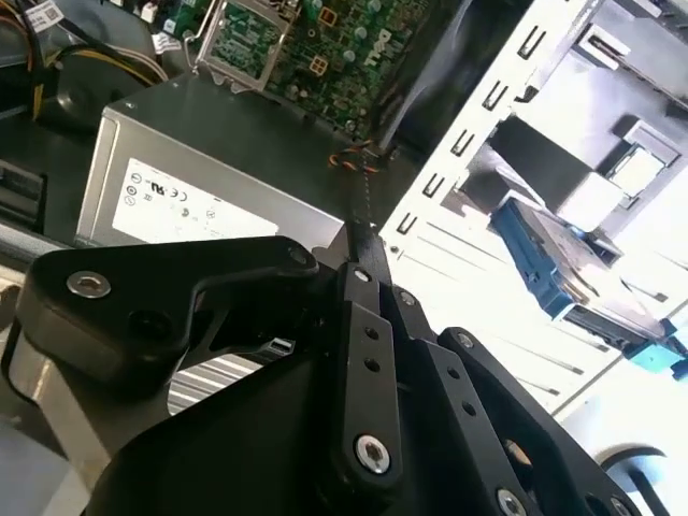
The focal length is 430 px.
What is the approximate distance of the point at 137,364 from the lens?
6.4 centimetres

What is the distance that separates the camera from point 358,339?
86 mm

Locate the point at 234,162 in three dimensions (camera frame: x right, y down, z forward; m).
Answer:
(-0.054, -0.047, 0.210)

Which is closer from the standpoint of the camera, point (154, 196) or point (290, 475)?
point (290, 475)

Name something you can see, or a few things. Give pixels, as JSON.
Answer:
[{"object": "thin ram stick", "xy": [366, 216]}]

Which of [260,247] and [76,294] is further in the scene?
[260,247]

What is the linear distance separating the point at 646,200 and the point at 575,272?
0.154 metres

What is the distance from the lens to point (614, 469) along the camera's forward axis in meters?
1.938

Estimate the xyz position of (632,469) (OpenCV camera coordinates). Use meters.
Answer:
(1.333, 0.977, 1.938)

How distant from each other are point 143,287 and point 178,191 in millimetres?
148

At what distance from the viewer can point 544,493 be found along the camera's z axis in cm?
7.9

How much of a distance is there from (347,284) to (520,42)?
12.5cm

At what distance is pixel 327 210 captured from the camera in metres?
0.219

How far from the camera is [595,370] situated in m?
0.489

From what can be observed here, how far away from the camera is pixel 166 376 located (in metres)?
0.069

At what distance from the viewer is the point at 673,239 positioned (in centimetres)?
40.0

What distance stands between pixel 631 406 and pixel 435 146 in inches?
79.69

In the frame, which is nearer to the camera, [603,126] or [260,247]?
[260,247]
